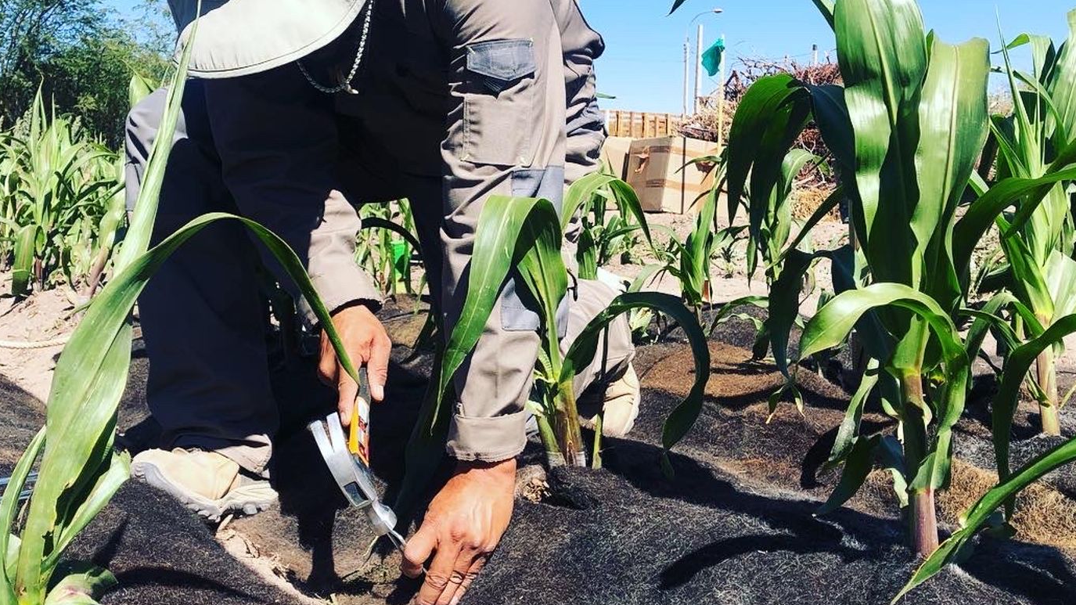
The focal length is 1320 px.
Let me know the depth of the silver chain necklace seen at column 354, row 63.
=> 5.5 feet
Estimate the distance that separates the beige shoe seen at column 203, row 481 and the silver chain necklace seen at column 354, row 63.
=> 1.9 feet
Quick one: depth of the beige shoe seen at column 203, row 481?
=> 5.7 feet
